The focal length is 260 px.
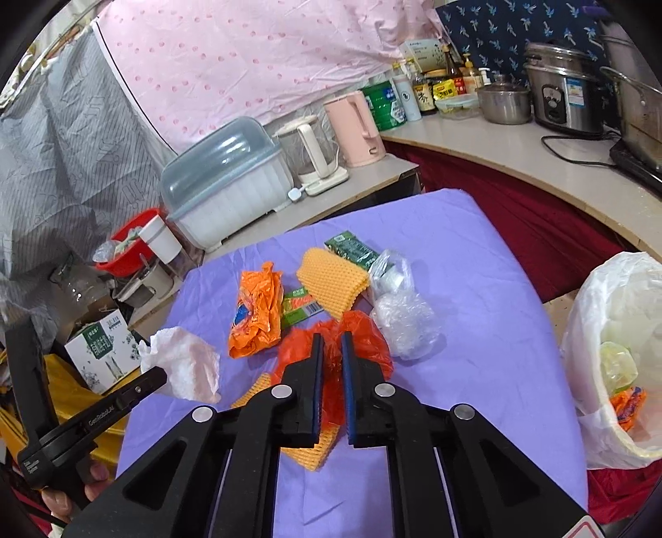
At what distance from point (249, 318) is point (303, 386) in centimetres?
28.0

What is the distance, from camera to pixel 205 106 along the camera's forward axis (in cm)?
63.9

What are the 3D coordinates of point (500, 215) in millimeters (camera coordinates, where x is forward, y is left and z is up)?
(555, -439, 164)

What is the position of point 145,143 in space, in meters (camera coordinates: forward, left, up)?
(0.620, 0.647, 0.466)

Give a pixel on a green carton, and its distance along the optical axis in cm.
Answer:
(352, 248), 34.1 cm

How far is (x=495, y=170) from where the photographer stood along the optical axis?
462 mm

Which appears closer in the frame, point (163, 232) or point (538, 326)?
point (538, 326)

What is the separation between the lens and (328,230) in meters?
0.491

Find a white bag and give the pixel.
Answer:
(621, 352)

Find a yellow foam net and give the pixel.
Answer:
(333, 282)

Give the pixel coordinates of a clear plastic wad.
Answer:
(404, 317)

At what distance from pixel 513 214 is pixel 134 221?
1222mm

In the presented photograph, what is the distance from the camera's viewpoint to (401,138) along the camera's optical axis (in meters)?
0.691

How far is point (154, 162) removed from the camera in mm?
670

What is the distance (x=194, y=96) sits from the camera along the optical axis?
60.1 centimetres

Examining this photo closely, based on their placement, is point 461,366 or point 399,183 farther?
point 399,183

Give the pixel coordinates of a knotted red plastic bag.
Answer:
(364, 339)

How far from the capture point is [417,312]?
22.6 centimetres

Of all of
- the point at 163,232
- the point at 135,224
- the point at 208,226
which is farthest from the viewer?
the point at 135,224

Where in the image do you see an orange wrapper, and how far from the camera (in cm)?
(257, 311), 32.6 cm

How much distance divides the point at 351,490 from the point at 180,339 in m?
0.224

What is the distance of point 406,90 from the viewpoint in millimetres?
716

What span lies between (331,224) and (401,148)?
48.5 centimetres
